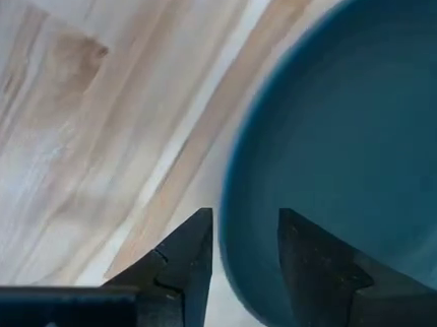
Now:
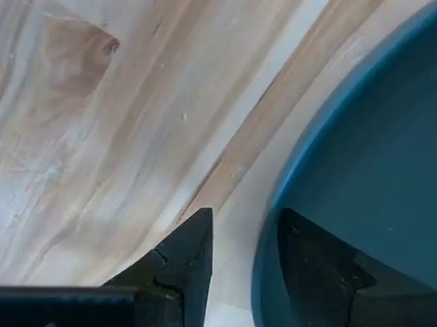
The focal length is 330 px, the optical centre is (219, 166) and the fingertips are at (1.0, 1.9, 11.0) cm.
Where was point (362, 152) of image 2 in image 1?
[296, 130]
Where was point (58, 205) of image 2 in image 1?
[60, 181]
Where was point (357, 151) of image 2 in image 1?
[292, 129]
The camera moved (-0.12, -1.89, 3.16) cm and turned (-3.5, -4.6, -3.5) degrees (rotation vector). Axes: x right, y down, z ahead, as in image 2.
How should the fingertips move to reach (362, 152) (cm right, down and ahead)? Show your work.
Match in image 1: (296, 130)
Lens distortion: small
Corrected for the turn = (296, 130) rotated by (3.5, 4.6, 3.5) degrees = (328, 114)
Shift in y = 114 − 152 = -38 px
Pixels from centre = 114 − 166 = -52 px
Depth = (focal length × move down − pixels from centre × move ahead) ÷ shift = (330 × (-1.89) − (-52) × 3.16) ÷ (-38) = (-623.7 − (-164.32)) ÷ (-38) = -459.38 ÷ (-38) = 12.1 cm
Right of the camera = (x − centre x) × depth ÷ focal length = (362 − 219) × 12.1 ÷ 330 = 5.2 cm
Down from the camera = (y − centre y) × depth ÷ focal length = (152 − 166) × 12.1 ÷ 330 = -0.5 cm
From the fingertips = (right, down, depth) − fingertips = (5.2, -0.5, 12.1) − (1.0, 1.9, 11.0) = (4.2, -2.4, 1.1) cm
Between the fingers? no
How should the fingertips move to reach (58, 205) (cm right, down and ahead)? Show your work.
Match in image 1: (60, 181)
Lens distortion: small
Corrected for the turn = (60, 181) rotated by (3.5, 4.6, 3.5) degrees = (92, 152)
Shift in y = 152 − 205 = -53 px
Pixels from centre = 152 − 166 = -14 px
Depth = (focal length × move down − pixels from centre × move ahead) ÷ shift = (330 × (-1.89) − (-14) × 3.16) ÷ (-53) = (-623.7 − (-44.24)) ÷ (-53) = -579.46 ÷ (-53) = 10.9 cm
Right of the camera = (x − centre x) × depth ÷ focal length = (58 − 219) × 10.9 ÷ 330 = -5.3 cm
Down from the camera = (y − centre y) × depth ÷ focal length = (205 − 166) × 10.9 ÷ 330 = 1.3 cm
From the fingertips = (right, down, depth) − fingertips = (-5.3, 1.3, 10.9) − (1.0, 1.9, 11.0) = (-6.3, -0.6, -0.1) cm
Between the fingers? no
